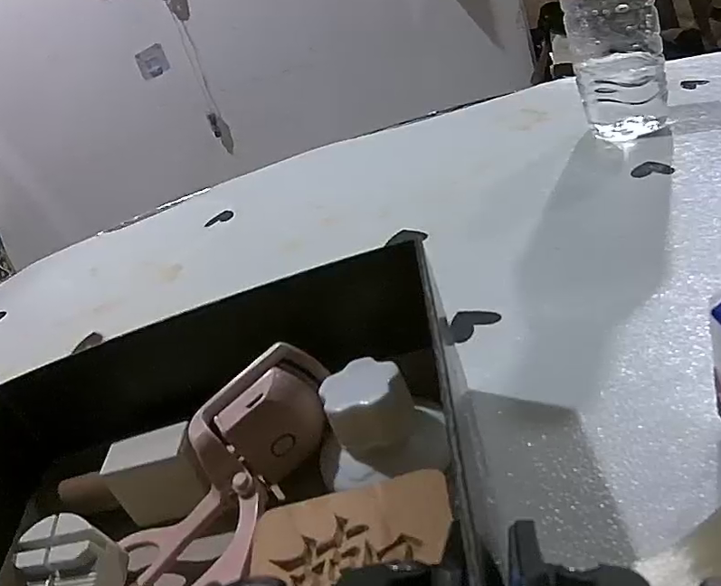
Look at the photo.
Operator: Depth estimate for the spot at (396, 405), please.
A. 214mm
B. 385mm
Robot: A.
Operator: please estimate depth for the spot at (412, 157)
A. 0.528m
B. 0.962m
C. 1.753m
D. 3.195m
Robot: A.
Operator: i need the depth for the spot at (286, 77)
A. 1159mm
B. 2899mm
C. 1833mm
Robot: A.
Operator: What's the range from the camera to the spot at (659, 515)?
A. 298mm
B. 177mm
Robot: B.
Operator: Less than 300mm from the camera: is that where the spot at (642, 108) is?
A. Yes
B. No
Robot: B.
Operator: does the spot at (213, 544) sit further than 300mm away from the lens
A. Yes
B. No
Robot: B.
